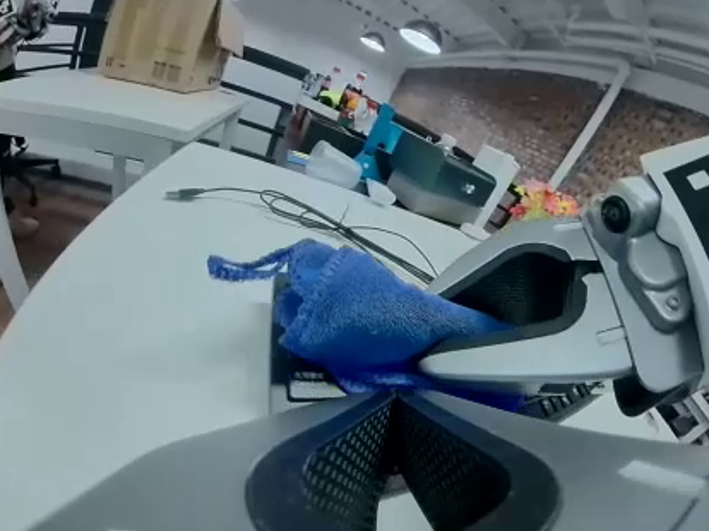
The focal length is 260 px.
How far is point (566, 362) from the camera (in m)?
0.090
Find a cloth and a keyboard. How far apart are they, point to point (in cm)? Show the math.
Cloth: pixel (345, 310), depth ≈ 10.2 cm
Keyboard: pixel (305, 379), depth ≈ 11.4 cm
Difference in the image plane ≈ 4.2 cm
Depth difference = 11.4 - 10.2 = 1.2 cm
Distance = sqrt(difference in the image plane^2 + depth difference^2) = sqrt(4.2^2 + 1.2^2) = 4.4 cm
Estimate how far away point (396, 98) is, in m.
5.309
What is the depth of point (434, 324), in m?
0.117
